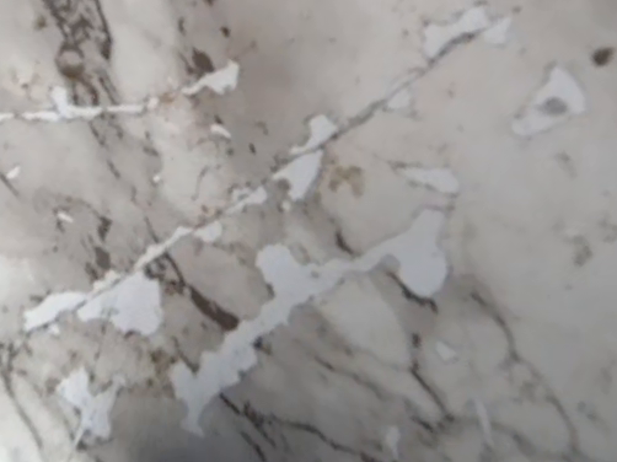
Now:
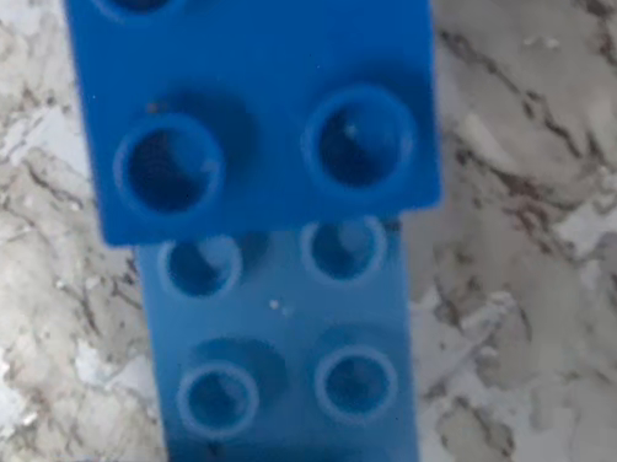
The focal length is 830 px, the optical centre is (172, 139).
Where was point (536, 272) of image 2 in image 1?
out of view
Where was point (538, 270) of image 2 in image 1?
out of view
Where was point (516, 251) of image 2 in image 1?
out of view
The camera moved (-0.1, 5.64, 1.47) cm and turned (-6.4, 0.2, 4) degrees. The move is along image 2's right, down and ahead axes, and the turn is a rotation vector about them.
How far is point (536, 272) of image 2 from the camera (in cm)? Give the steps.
In image 1: out of view, so can't triangulate
Estimated depth ≈ 11.6 cm
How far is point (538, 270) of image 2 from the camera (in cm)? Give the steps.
In image 1: out of view, so can't triangulate
Estimated depth ≈ 11.6 cm
